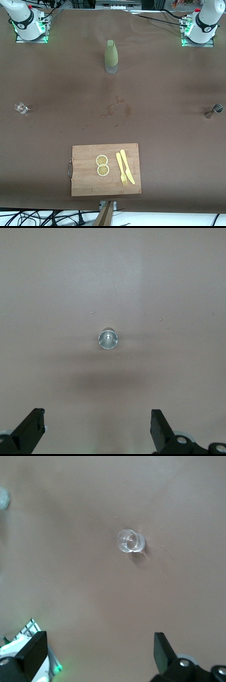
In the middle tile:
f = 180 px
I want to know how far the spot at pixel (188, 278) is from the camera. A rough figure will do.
around 55 centimetres
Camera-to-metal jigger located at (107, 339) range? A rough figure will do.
around 54 centimetres
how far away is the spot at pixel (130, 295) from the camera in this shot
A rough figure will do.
around 55 centimetres
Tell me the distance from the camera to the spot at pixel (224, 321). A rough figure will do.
around 58 centimetres
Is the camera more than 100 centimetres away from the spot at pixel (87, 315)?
no
